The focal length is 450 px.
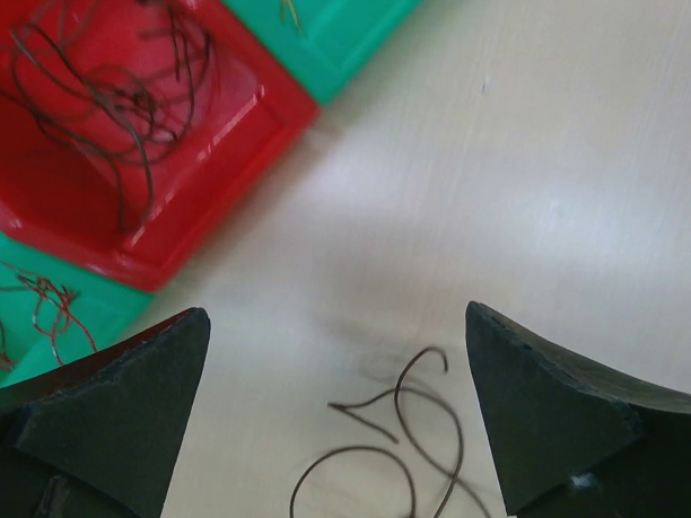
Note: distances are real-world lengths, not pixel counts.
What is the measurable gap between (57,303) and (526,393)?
0.633 feet

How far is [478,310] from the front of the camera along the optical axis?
0.449 feet

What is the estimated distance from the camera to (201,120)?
231mm

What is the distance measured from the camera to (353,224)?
0.736ft

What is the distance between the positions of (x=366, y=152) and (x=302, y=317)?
90 millimetres

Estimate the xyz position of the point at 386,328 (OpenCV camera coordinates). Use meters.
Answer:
(0.021, 0.035, 0.224)

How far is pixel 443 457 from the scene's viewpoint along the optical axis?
222mm

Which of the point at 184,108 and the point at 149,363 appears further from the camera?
the point at 184,108

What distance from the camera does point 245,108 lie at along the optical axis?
0.188 meters

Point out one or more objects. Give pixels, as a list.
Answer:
- loose curly brown wire (350, 450)

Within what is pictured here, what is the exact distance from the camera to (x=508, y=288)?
8.37 inches

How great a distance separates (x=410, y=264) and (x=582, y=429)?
14.9cm

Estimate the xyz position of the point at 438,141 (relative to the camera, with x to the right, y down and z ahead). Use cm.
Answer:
(4.5, -5.7, 21.5)

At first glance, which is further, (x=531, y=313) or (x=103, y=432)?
(x=531, y=313)

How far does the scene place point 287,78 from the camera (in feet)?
0.604

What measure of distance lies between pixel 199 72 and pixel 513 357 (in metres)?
0.207

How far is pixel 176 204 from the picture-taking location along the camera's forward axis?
7.71 inches

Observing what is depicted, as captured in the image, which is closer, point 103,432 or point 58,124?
point 103,432
